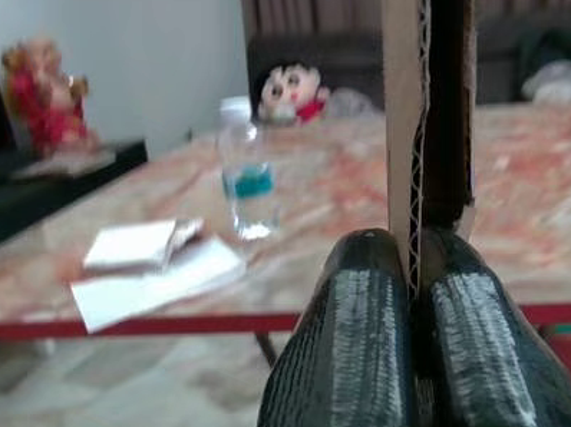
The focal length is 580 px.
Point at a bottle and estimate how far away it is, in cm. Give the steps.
Location: (248, 179)
Endpoints: (237, 98), (255, 239)
Apparent size = √((255 − 237)² + (239 − 98)²) = 142 px
True size ≈ 13.7 cm
Distance = focal length × true size / apparent size = 580 × 13.7 / 142 = 56.0 cm
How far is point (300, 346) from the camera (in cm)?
6.5
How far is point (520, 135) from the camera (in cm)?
89.2
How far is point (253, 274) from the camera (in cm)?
50.5
